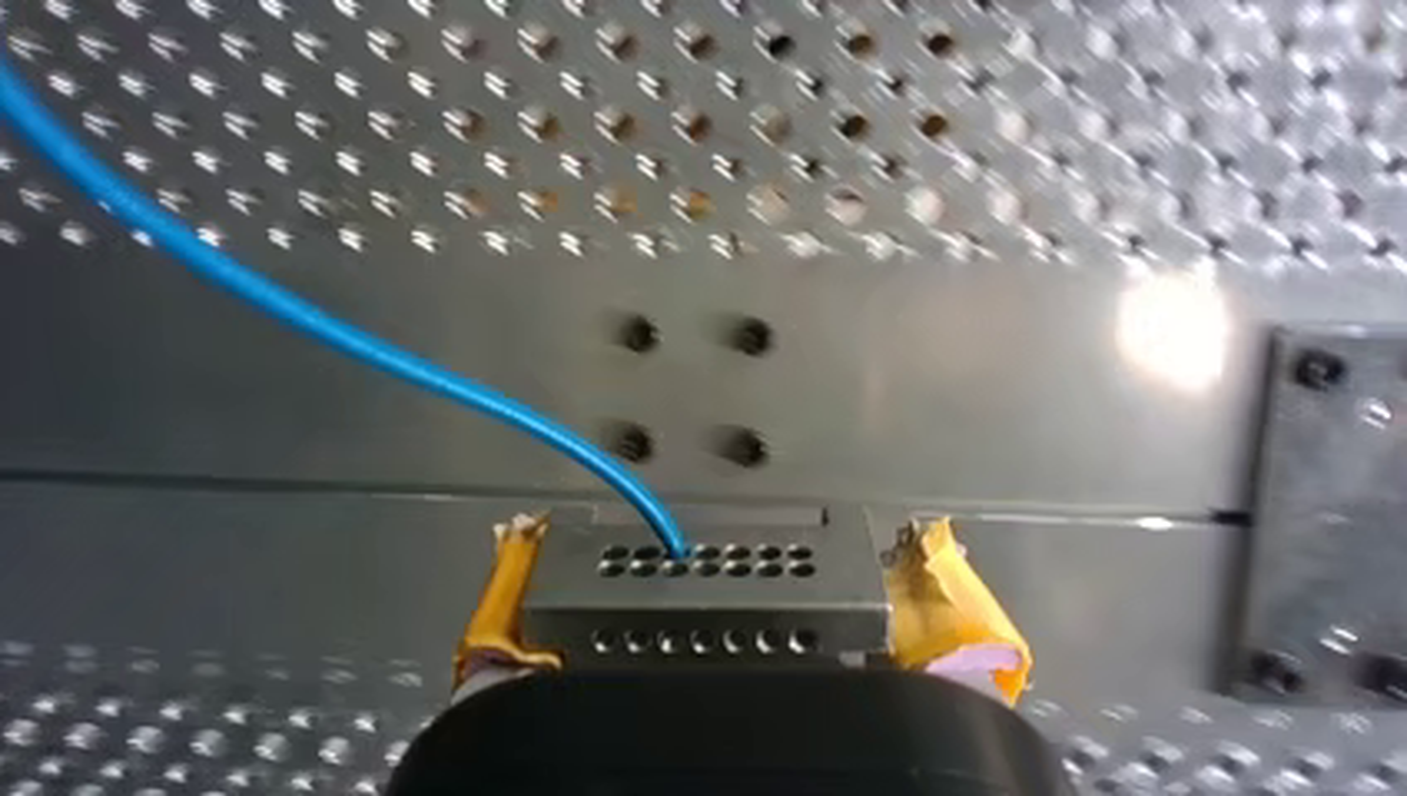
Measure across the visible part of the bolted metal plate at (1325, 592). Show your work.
True size ≈ 9.7 cm
Edges: (1324, 330), (1324, 701)
Size in the image = 701 - 330 = 371 px
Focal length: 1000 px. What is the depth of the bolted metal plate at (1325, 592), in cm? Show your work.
Depth = focal length · true size / size in the image = 1000 · 9.7 / 371 = 26.1 cm
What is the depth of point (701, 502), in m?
0.273
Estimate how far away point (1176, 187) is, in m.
0.248
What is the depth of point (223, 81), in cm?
26.5
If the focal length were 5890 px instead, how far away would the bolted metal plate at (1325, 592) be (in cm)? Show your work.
Depth = focal length · true size / size in the image = 5890 · 9.7 / 371 = 154.0 cm
